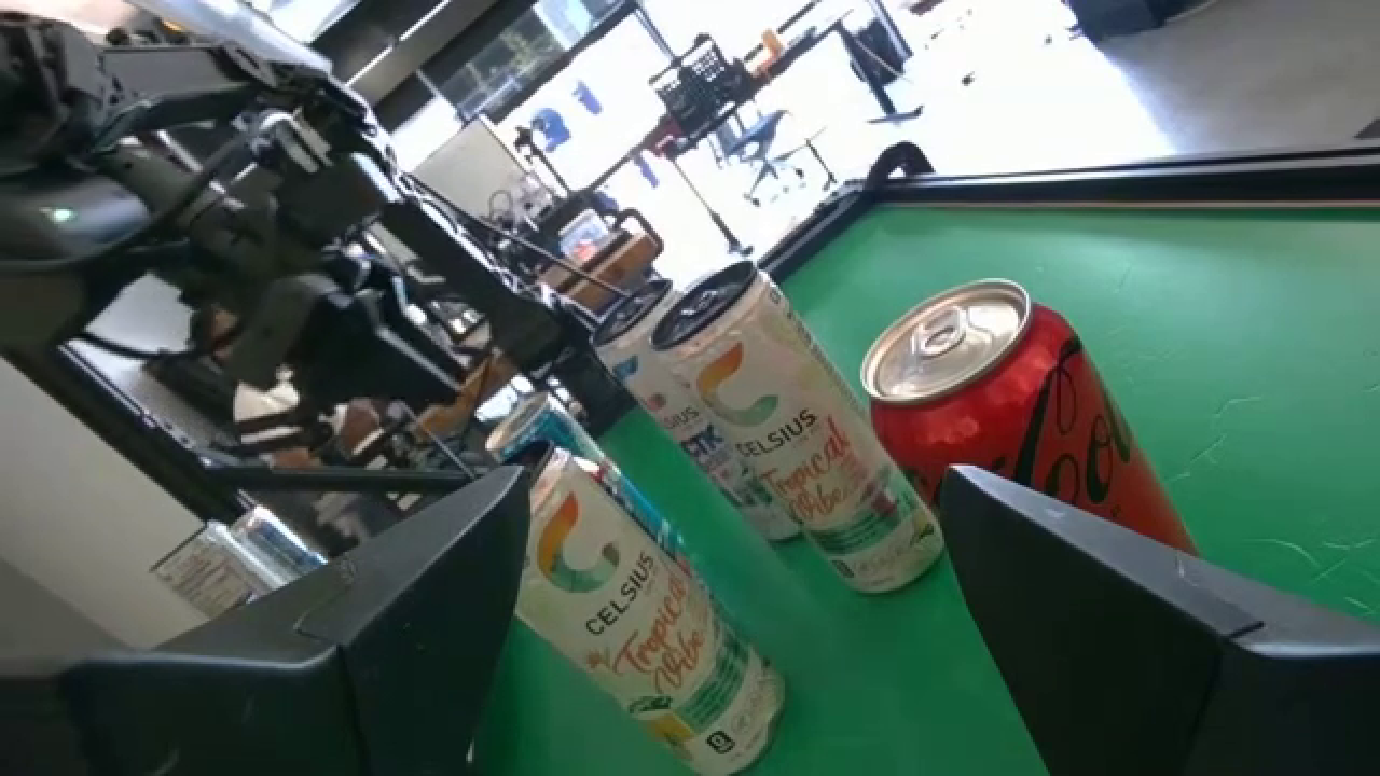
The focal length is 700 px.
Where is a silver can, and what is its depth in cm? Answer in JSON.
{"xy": [736, 345], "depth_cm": 27.9}
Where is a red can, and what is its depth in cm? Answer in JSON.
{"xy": [984, 386], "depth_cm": 19.6}
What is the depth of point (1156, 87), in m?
2.291
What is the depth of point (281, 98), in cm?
52.2
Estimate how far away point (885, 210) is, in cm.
73.4
